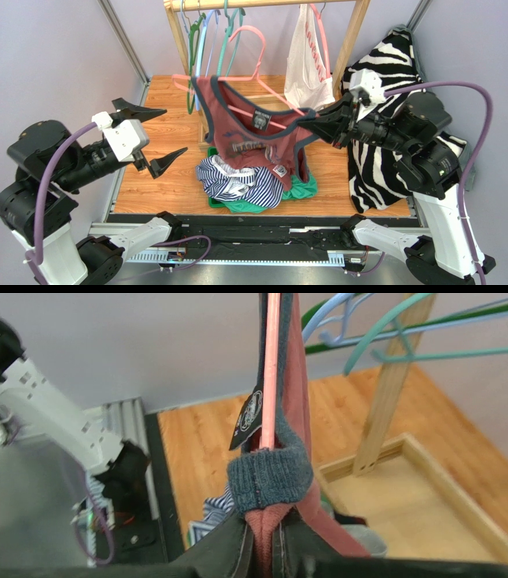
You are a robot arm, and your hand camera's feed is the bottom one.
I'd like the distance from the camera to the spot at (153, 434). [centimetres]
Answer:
Around 86.3 cm.
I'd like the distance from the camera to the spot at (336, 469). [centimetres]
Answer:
Around 74.1 cm.
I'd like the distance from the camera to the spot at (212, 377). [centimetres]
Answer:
Around 95.4 cm.
